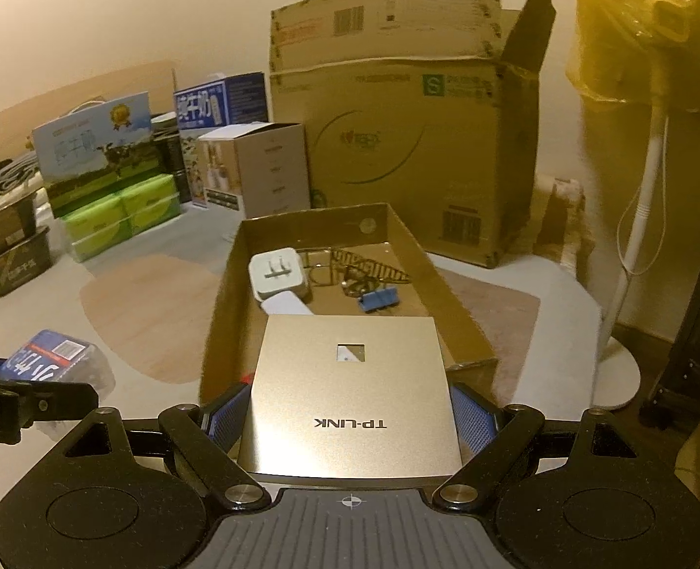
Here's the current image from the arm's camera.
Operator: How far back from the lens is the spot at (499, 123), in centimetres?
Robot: About 37.3 cm
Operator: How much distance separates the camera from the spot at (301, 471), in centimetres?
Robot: About 10.8 cm
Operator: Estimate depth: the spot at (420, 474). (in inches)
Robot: About 4.2 in
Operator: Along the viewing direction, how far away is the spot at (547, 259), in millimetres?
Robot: About 482 mm
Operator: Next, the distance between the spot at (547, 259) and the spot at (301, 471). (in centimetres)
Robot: About 49.2 cm
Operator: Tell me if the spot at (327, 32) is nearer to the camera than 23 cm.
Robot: No
